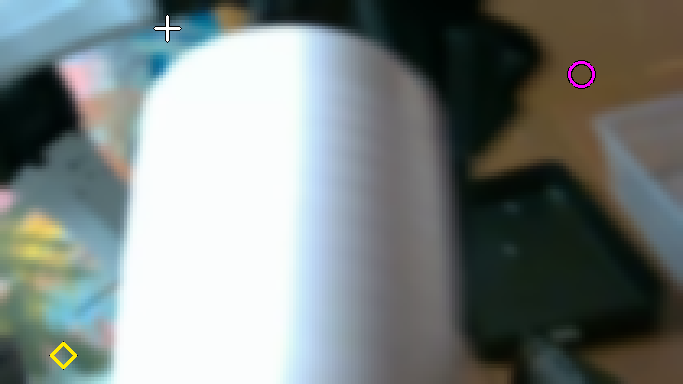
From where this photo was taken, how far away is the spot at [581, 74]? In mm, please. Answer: 933 millimeters from the camera.
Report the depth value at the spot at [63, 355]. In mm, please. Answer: Around 1410 millimeters.
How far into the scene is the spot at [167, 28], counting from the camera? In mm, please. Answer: 910 millimeters from the camera.
